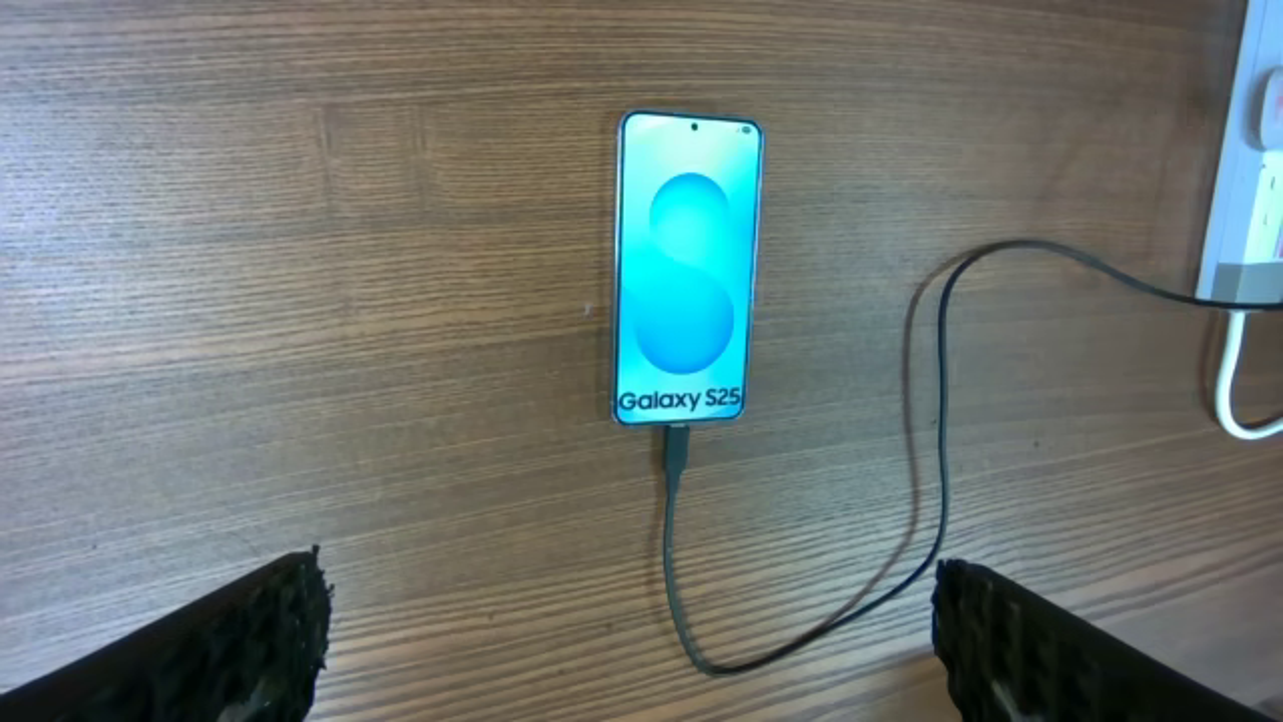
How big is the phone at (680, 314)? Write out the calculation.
Real span ≈ 14.3 cm
Opposite edges: (674, 421), (693, 116)
Span in pixels = sqrt((693 - 674)^2 + (421 - 116)^2) = 306 px
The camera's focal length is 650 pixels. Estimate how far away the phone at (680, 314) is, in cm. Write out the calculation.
Distance = focal length * real span / span in pixels = 650 * 14.3 / 306 = 30.4 cm
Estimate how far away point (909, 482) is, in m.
0.393
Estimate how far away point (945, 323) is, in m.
0.375
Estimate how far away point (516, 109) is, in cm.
27.9
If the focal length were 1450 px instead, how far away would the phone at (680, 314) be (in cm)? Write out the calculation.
Distance = focal length * real span / span in pixels = 1450 * 14.3 / 306 = 67.8 cm
